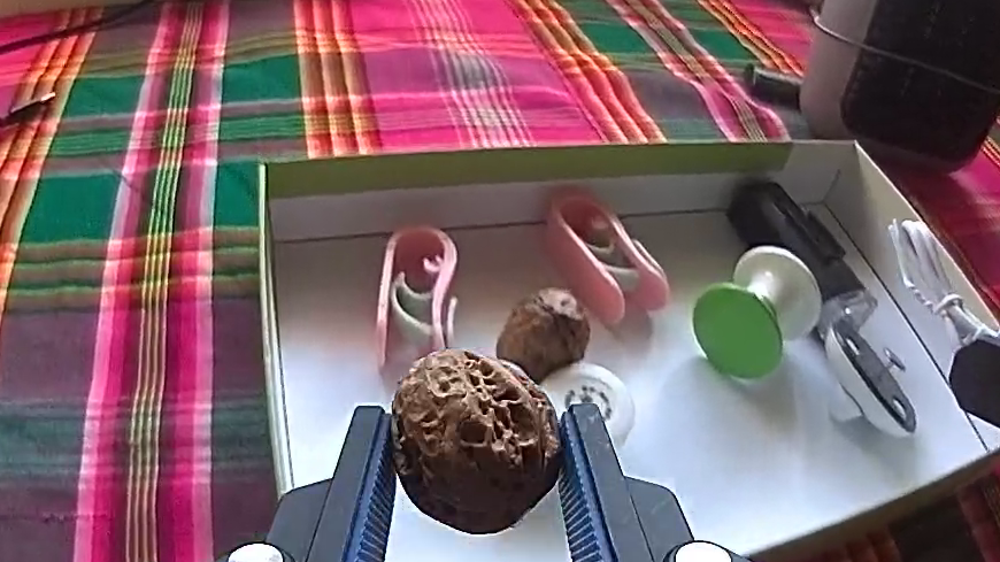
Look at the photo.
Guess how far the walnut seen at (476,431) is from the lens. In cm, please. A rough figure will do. Around 10 cm.
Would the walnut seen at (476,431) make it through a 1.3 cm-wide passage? no
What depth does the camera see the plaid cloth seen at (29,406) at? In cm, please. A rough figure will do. Its depth is about 18 cm.
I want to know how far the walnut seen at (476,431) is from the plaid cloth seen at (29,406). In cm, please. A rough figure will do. Approximately 15 cm.
